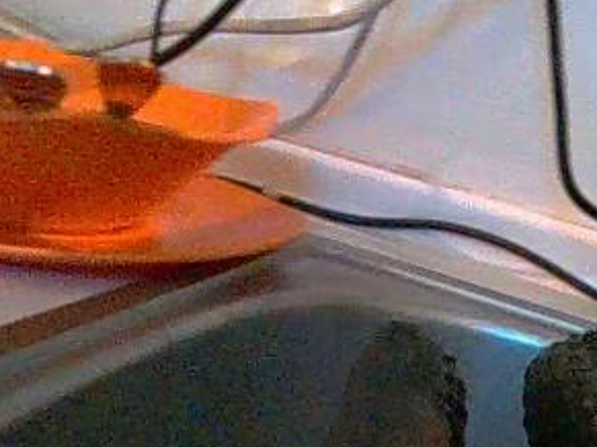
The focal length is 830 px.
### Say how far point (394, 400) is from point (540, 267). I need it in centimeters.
38.5 cm

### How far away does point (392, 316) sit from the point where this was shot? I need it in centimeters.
38.5 cm

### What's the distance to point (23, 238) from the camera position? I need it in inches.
13.7 in

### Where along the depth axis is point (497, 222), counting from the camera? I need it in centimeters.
46.2 cm

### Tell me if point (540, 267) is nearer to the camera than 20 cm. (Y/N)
N

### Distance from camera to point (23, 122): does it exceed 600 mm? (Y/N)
N

